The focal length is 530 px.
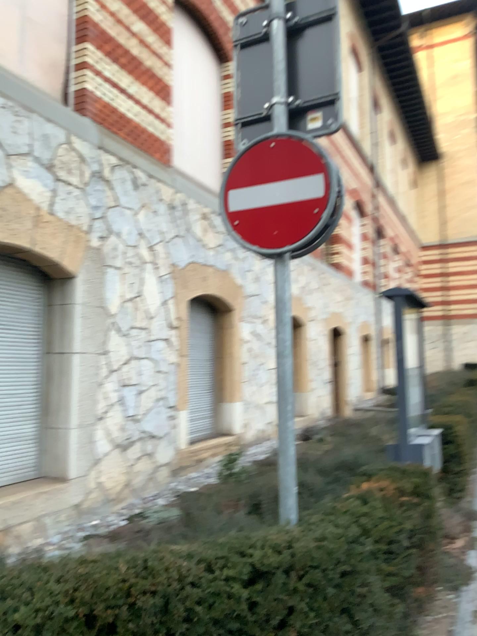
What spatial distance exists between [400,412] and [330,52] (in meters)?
2.64

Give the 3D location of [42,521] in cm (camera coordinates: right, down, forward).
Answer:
(-156, 169, 421)

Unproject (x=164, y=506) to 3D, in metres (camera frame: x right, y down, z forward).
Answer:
(-0.60, 1.59, 4.28)

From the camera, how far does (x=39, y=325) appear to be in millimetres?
4773

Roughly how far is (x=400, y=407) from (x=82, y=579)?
2.94 metres

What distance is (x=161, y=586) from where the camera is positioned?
5.32ft

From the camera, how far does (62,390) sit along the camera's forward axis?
185 inches

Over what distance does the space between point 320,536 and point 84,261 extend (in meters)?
3.49

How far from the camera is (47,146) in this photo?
15.1 ft

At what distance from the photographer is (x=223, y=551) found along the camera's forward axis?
1.84m

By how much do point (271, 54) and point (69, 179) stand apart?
2785 mm

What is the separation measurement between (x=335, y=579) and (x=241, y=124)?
6.97 ft

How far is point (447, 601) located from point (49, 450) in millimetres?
3347

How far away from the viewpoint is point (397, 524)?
2.61 meters

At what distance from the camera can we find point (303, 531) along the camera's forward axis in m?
2.12

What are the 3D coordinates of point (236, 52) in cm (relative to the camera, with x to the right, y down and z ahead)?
(-1, -136, 277)

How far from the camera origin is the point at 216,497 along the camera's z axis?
14.3ft

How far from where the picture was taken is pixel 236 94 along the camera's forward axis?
2756 millimetres
